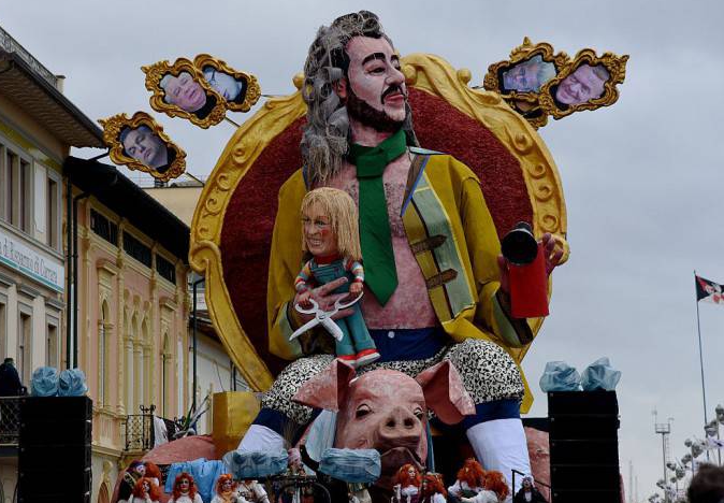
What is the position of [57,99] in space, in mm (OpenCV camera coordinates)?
(-4921, -2456, 33724)

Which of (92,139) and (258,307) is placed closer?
(258,307)

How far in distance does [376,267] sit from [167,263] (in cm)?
2963

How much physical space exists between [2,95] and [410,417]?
20.1 metres

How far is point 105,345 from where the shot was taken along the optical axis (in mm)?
39251

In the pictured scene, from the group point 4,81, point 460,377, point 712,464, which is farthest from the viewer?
point 4,81

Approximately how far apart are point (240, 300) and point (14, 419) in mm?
14988

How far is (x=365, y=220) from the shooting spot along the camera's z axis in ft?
52.6

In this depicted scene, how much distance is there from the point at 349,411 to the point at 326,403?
18 cm

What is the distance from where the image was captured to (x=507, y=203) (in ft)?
55.9

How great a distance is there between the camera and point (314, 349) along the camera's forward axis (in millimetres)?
16187

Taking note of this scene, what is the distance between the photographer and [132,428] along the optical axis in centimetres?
4028

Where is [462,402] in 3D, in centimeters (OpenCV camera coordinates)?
(71, 106, 1468)

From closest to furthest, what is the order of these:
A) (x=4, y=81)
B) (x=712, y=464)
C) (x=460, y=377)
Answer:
(x=712, y=464) < (x=460, y=377) < (x=4, y=81)

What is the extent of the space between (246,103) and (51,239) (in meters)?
18.9

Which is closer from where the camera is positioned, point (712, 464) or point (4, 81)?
point (712, 464)

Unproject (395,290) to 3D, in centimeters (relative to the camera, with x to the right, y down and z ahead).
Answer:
(26, 30, 1600)

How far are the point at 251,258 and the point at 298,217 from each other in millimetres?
1046

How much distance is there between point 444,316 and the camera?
1591cm

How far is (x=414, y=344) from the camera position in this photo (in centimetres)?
1594

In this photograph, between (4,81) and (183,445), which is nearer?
(183,445)

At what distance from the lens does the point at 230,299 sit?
17.3m

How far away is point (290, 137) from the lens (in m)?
17.3
